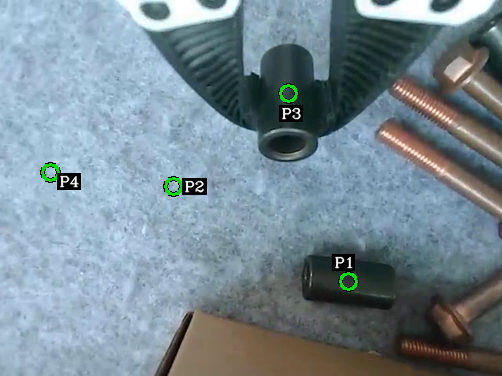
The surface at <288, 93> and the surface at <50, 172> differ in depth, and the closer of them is the surface at <288, 93>.
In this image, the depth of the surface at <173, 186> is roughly 15cm.
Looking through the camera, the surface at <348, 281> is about 14cm away.
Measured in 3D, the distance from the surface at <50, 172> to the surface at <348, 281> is 13cm.
